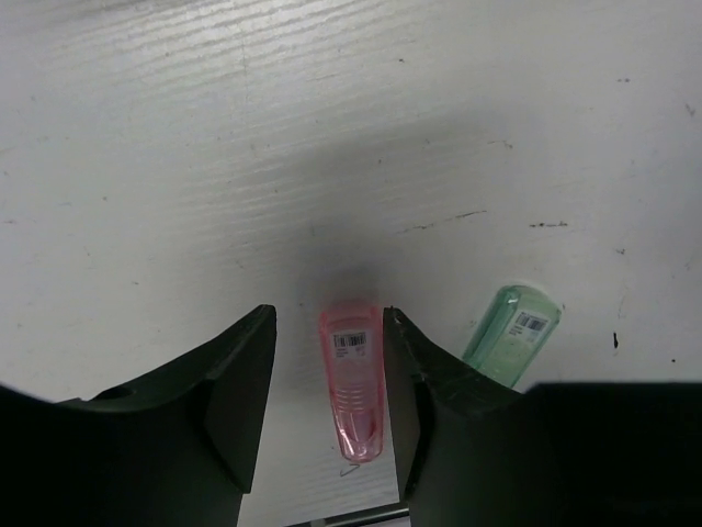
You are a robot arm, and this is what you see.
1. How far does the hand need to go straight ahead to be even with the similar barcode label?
1.5 cm.
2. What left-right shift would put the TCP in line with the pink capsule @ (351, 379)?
Right by 0.9 cm.
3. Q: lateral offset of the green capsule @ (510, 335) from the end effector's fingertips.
Right by 7.6 cm.
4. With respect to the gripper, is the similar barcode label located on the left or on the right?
Right.
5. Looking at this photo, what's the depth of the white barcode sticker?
17.8 cm.
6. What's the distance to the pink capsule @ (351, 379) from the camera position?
18.6 cm.
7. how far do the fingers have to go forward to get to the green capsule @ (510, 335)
1.2 cm.
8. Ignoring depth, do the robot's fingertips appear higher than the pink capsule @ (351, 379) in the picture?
Yes.
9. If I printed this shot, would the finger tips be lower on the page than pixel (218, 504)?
No.
